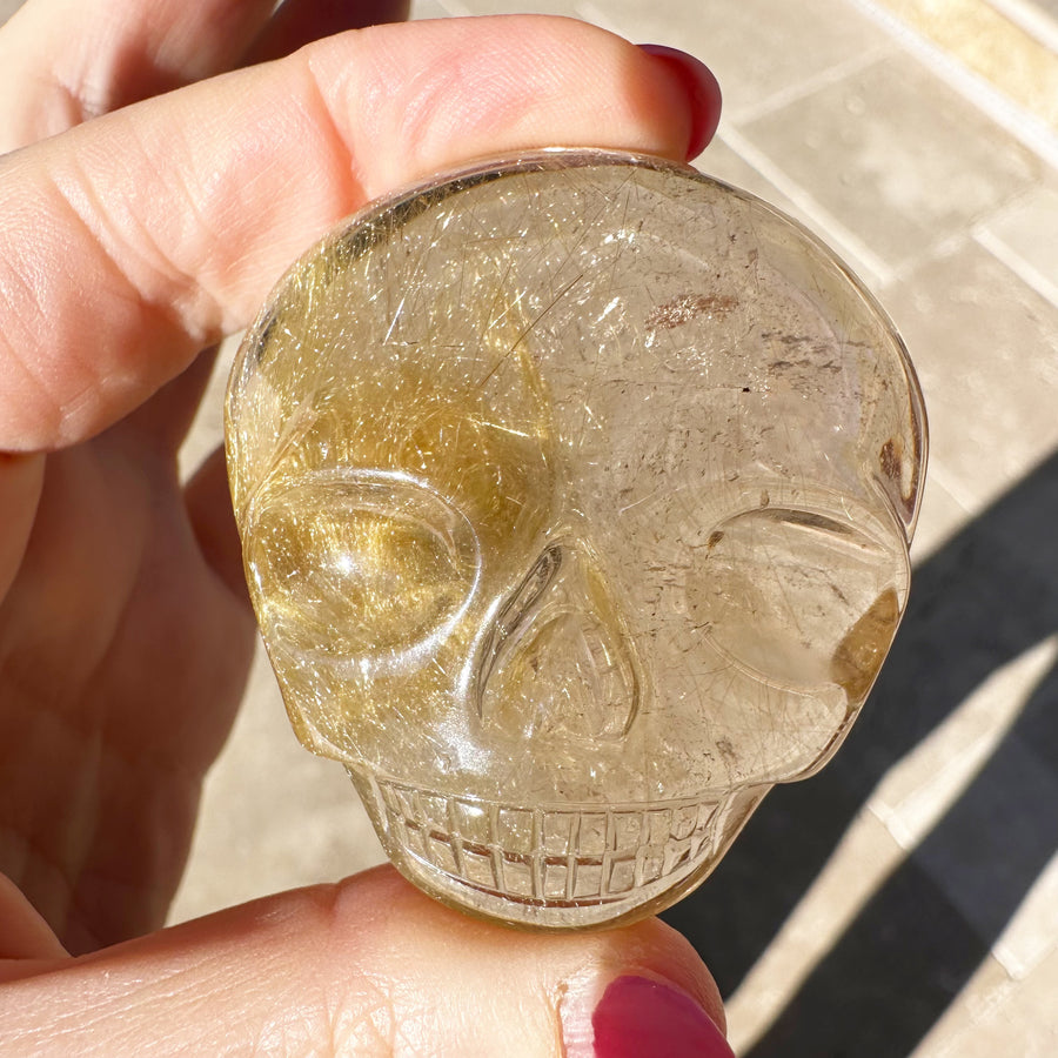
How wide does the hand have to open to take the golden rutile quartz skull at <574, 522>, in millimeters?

Maybe 54 millimeters.

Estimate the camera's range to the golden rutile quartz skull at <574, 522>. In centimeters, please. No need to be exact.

It's roughly 14 centimeters from the lens.

